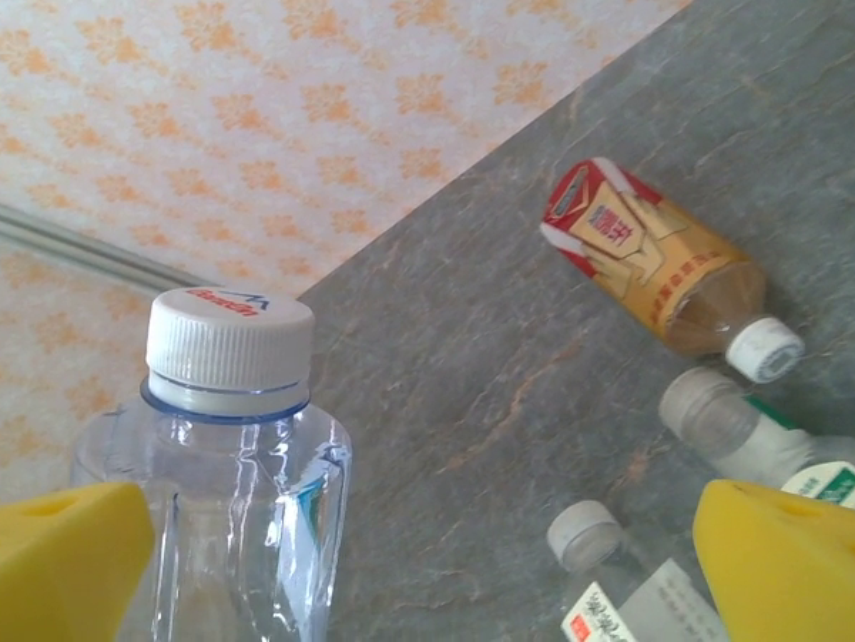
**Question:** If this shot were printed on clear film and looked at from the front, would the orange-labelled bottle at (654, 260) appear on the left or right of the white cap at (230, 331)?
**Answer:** Right.

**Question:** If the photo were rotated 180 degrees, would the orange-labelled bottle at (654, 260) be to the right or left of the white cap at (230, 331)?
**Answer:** Left.

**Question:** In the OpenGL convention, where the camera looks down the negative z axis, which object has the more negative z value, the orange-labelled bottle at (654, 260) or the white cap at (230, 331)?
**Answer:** The orange-labelled bottle.

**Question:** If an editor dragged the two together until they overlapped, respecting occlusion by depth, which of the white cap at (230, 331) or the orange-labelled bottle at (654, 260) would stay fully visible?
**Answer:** The white cap.

